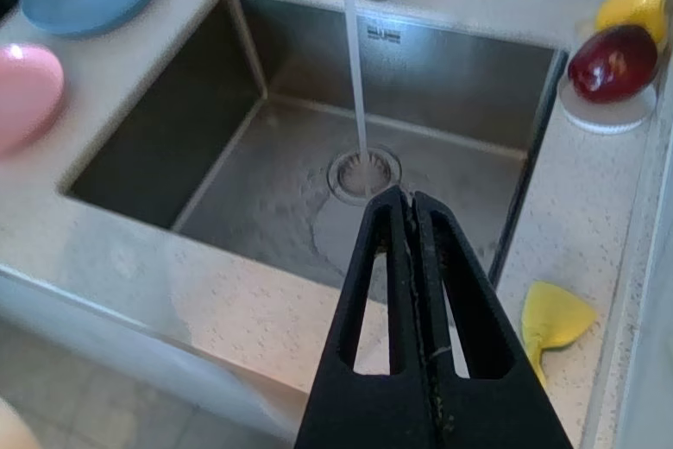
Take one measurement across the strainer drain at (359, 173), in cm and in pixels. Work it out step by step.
True size ≈ 11.3 cm
Endpoints: (332, 190), (393, 154)
Size in pixels = √((393 − 332)² + (190 − 154)²) = 71 px
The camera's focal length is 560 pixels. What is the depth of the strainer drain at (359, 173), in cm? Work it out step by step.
Distance = focal length × true size ÷ size in pixels = 560 × 11.3 ÷ 71 = 89.1 cm
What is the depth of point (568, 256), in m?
0.54
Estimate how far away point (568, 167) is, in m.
0.58
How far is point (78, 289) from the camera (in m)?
0.58
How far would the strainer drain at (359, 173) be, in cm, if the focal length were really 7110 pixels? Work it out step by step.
Distance = focal length × true size ÷ size in pixels = 7110 × 11.3 ÷ 71 = 1131.6 cm
